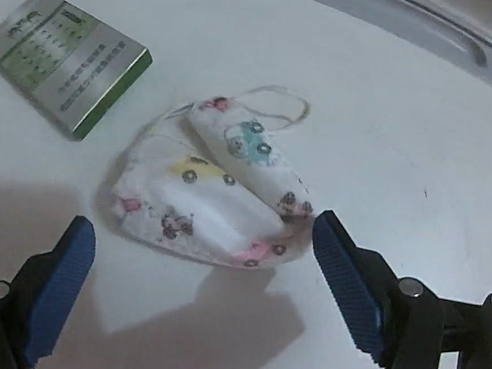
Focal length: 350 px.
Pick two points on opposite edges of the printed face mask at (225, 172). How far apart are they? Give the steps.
Actual size ≈ 6.4 cm
Endpoints: (197, 259), (247, 108)
Size in the image = √((247 − 197)² + (259 − 108)²) = 159 px
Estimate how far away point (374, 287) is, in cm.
7.2
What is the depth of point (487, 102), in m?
0.169
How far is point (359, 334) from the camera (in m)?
0.071
